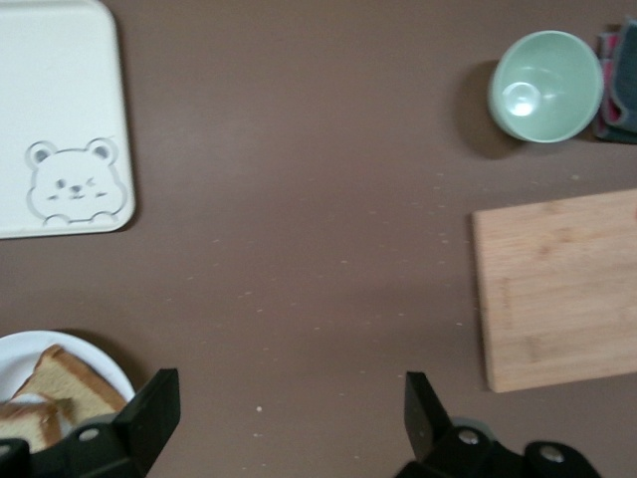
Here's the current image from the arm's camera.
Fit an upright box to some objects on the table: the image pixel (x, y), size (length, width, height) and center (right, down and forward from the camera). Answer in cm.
1. light green bowl: [547, 87]; [12.3, 11.4, 5.5]; [25.3, -17.2, 45.0] cm

